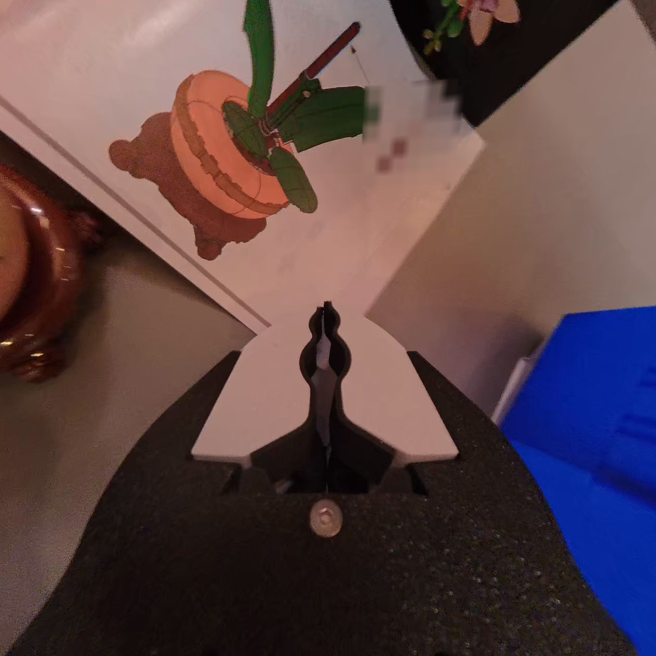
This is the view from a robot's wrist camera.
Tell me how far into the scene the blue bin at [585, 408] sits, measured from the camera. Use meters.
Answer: 0.13 meters
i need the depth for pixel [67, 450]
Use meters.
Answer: 0.12 meters
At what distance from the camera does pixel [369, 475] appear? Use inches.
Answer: 3 inches
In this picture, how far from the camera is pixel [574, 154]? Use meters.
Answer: 0.20 meters
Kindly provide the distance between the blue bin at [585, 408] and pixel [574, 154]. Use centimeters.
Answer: 18 centimeters
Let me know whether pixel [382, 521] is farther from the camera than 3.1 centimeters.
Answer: yes
